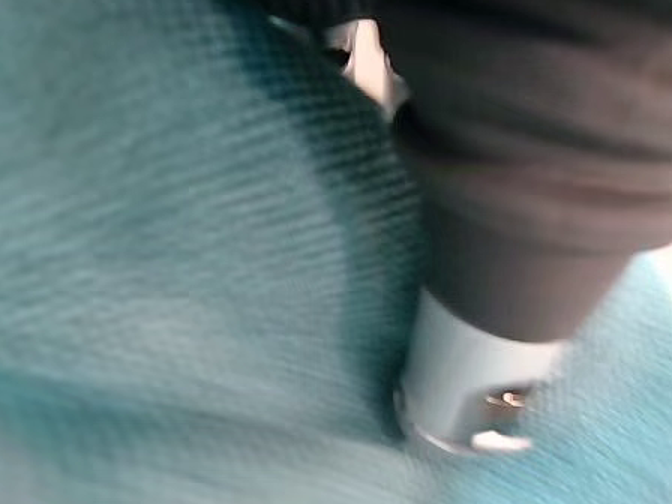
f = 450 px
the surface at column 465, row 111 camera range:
61 mm
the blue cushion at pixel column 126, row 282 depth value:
87 mm
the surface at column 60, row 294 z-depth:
85 mm
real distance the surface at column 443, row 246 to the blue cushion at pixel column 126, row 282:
57 mm
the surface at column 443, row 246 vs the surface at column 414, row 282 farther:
The surface at column 414, row 282
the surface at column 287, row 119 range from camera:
91 mm
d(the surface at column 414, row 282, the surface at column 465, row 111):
42 mm
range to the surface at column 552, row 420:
102 mm
